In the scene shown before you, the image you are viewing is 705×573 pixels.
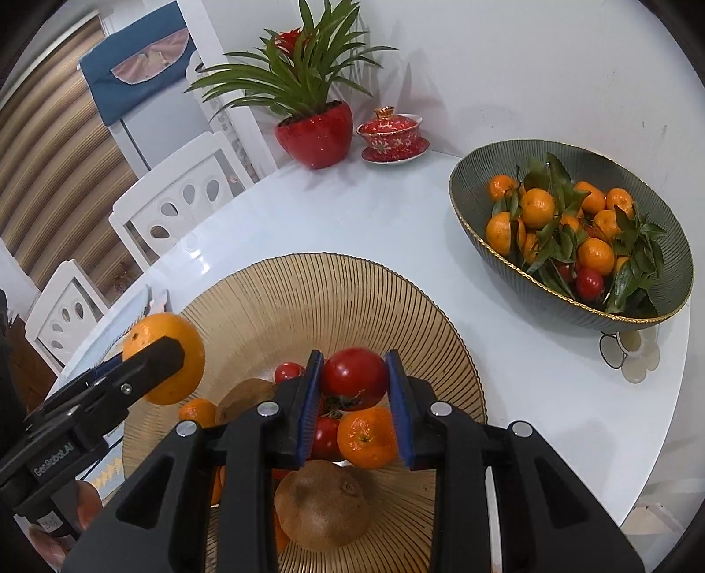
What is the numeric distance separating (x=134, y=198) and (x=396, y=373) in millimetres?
714

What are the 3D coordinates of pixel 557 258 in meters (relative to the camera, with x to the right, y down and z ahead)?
(0.175, -0.028, 0.184)

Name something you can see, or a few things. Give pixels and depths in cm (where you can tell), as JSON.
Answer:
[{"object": "green bowl", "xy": [661, 291]}, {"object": "red potted plant", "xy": [315, 132], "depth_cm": 42.4}, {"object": "ribbed gold plate", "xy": [352, 286], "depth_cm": 20.2}, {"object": "red tomato", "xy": [354, 372], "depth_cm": 10.7}, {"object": "kiwi", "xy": [324, 502], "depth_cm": 11.2}]

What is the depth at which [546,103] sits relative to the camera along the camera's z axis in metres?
0.218

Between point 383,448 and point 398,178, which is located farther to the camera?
point 398,178

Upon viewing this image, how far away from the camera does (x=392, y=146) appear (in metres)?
0.385

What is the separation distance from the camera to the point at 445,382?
0.453 feet

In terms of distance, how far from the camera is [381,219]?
344mm

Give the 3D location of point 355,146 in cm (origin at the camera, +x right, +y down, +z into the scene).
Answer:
(0.5, -31.8, 54.0)

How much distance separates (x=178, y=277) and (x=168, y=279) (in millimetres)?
31

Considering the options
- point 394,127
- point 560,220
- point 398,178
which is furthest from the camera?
point 398,178

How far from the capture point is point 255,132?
1.775 feet

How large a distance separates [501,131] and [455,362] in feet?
1.204

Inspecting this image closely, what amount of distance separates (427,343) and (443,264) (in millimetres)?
135

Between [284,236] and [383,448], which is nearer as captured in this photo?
[383,448]

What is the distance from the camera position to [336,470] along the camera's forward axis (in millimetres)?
135

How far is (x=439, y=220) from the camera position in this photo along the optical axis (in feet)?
1.025

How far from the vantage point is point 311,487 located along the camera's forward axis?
121mm
